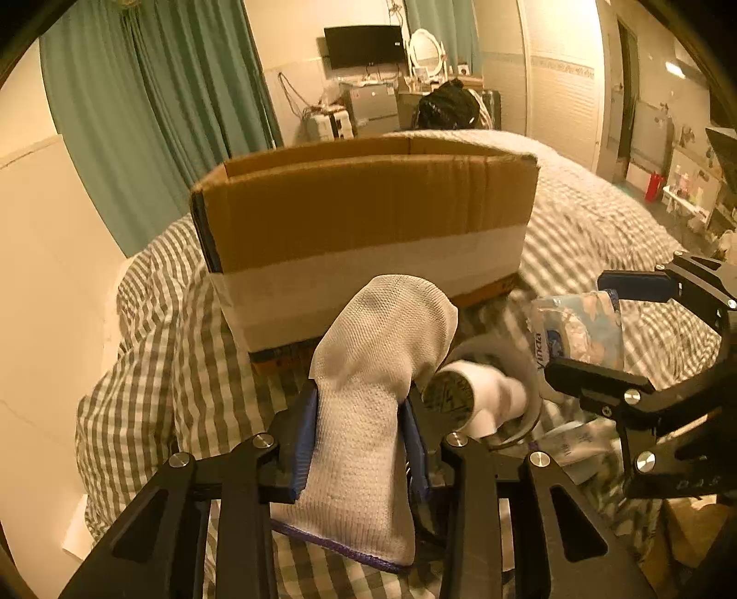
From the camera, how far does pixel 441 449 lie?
0.241 feet

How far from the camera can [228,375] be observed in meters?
0.191

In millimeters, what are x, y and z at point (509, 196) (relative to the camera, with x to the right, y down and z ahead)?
(101, -81, 161)

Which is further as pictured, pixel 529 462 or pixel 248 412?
pixel 248 412

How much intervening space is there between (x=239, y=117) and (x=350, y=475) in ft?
10.341

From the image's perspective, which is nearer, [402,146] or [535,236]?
[535,236]

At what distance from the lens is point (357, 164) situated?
0.117 metres

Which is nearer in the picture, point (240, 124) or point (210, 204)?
point (210, 204)

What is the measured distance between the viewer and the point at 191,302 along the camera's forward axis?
0.249 metres

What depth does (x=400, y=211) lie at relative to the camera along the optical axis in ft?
0.453

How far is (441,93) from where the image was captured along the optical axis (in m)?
1.465

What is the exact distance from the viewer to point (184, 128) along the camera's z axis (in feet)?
6.099

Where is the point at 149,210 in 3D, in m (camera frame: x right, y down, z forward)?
(-1.165, -0.579, 1.168)

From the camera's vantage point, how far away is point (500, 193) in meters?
0.156

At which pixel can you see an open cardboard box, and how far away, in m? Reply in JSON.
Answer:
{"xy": [369, 217], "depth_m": 0.134}

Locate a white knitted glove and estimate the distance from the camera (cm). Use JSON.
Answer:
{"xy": [373, 369], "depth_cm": 9.7}

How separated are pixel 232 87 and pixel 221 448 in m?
3.104

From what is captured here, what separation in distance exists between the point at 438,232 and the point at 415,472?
12.8 cm

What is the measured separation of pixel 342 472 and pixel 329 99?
3127 mm
